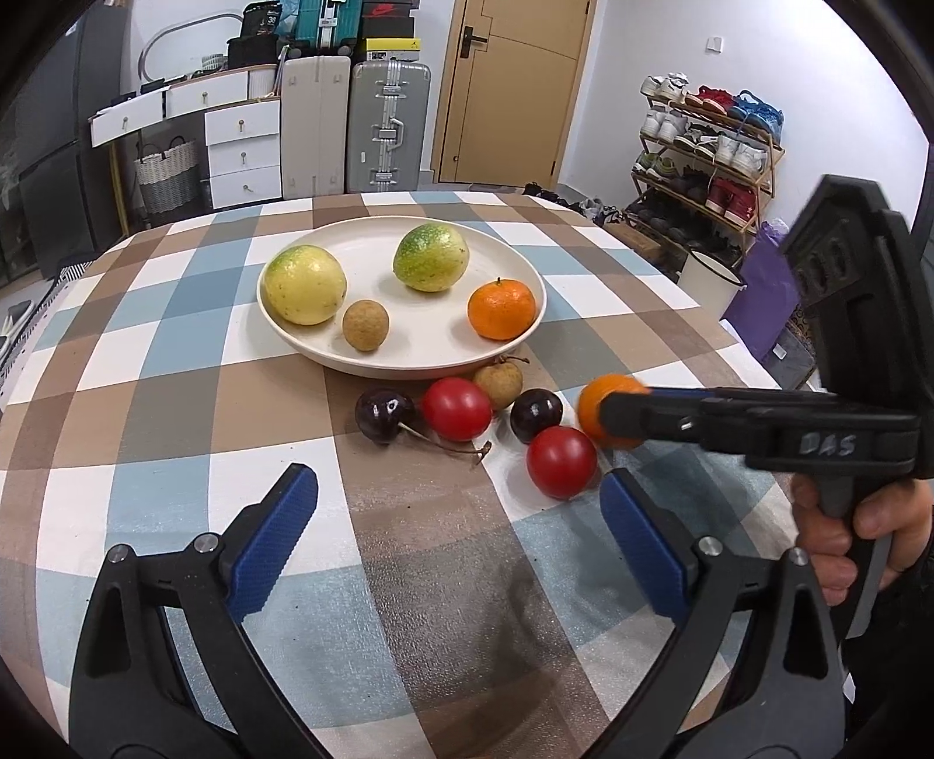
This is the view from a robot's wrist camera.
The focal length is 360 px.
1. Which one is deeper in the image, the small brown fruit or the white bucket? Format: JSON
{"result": "white bucket"}
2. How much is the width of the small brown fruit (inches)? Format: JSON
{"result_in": 1.0}
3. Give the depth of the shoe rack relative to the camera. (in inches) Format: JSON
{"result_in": 35.8}
